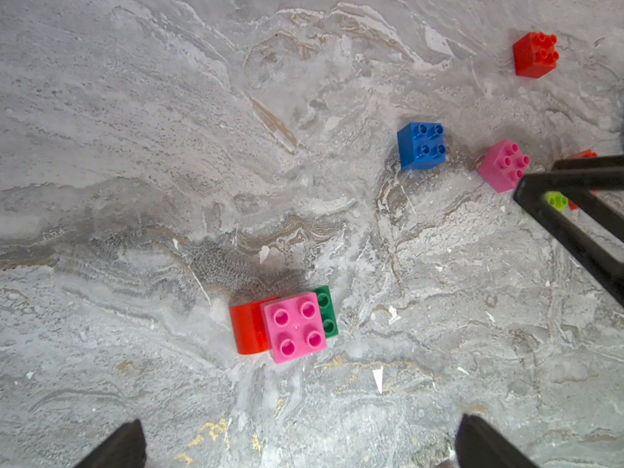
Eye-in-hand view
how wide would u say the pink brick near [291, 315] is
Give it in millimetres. 32 millimetres
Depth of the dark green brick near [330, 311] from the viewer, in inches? 8 inches
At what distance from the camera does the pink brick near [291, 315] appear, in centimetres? 19 centimetres
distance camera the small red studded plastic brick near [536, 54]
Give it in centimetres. 31 centimetres
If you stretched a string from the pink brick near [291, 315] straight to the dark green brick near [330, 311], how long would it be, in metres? 0.04 metres
